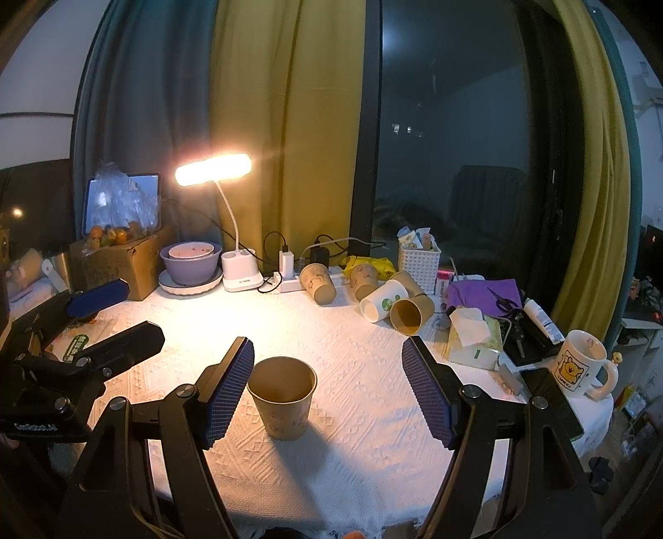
<question>How far does the camera sit from the lit desk lamp at (240, 270)? (Unit: centimeters) Digits only.</question>
<answer>62.6</answer>
<question>Give the depth of the spot at (294, 320) relative to the camera. (Unit: centimeters) Digits only.</question>
<answer>50.1</answer>
<question>Looking at this photo, what's the depth of the spot at (196, 78)? (Unit: centimeters) Digits only.</question>
<answer>42.3</answer>
<question>Estimate depth: the spot at (442, 288). (Unit: centimeters) Digits only.</question>
<answer>59.7</answer>
<question>What's the depth to the spot at (394, 478)? (Unit: centimeters) Digits only.</question>
<answer>20.0</answer>
<question>Could you check which is nearer to the camera, the spot at (326, 438) or the spot at (349, 268)?</question>
<answer>spot at (326, 438)</answer>
